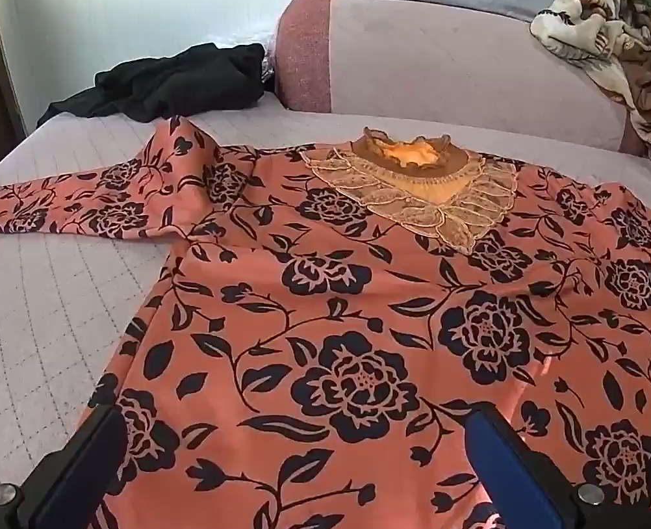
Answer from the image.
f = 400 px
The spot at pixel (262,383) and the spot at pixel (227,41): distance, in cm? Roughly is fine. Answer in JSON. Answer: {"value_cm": 76}
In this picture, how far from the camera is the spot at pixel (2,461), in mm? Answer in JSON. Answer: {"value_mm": 168}
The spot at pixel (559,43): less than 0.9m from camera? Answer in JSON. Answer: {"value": true}
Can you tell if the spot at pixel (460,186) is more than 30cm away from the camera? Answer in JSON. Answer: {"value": true}
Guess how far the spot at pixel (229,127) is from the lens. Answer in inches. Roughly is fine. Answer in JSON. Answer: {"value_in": 22}
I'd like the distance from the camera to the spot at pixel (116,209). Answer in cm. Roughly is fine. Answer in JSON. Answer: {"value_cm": 39}
